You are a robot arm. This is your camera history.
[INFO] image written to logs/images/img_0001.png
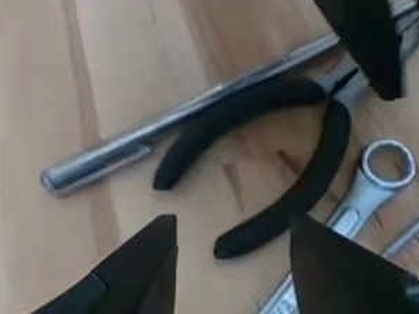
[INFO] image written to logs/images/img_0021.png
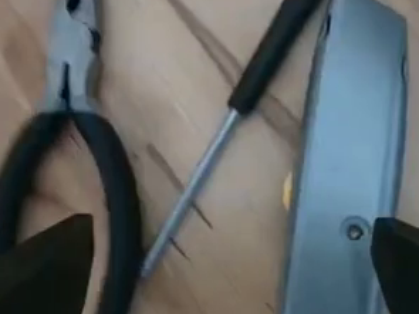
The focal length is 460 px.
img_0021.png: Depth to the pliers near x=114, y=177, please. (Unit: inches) Its depth is about 6.0 in.
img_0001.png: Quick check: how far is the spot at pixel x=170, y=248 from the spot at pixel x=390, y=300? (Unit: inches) Straight line: 1.5 in.
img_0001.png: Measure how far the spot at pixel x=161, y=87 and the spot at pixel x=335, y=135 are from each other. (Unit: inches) They're about 3.0 in apart.
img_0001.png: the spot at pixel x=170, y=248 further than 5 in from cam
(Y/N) N.
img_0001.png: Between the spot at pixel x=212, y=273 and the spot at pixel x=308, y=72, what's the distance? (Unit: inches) My estimate is 3.8 in.
